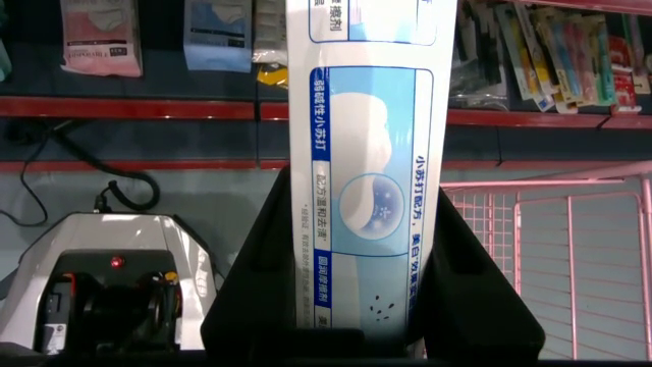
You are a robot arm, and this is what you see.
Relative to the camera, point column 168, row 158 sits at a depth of 40.9 inches.
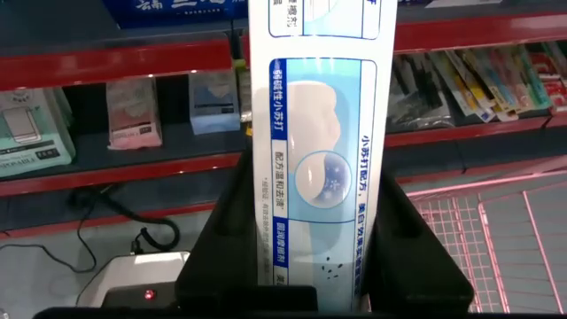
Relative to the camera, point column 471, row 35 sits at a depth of 14.9 inches.
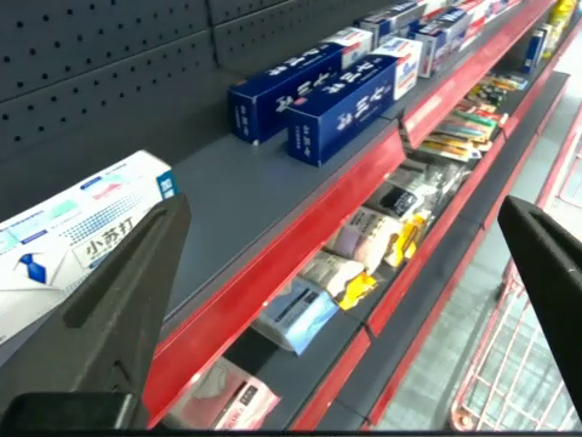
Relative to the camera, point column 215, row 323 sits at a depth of 11.3 inches.
